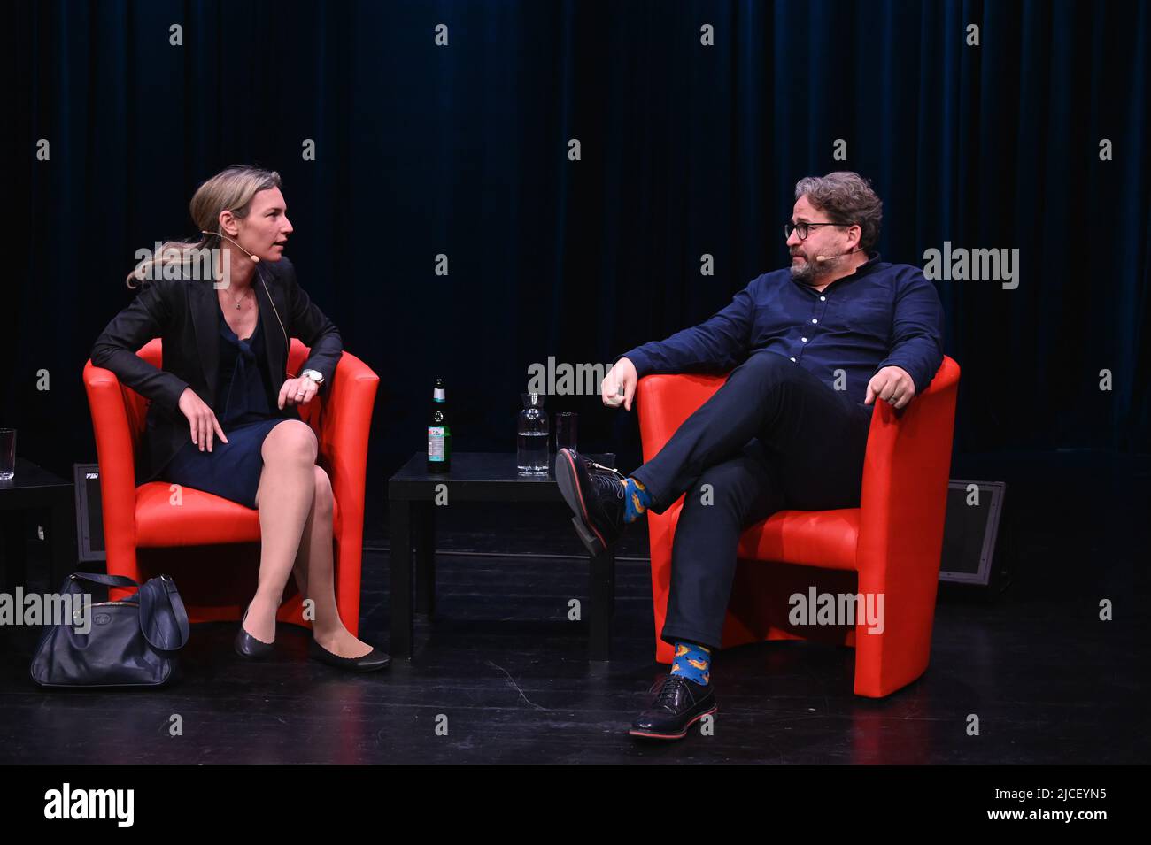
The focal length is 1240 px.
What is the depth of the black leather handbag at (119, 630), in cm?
254.7
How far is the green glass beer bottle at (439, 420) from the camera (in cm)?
280.1
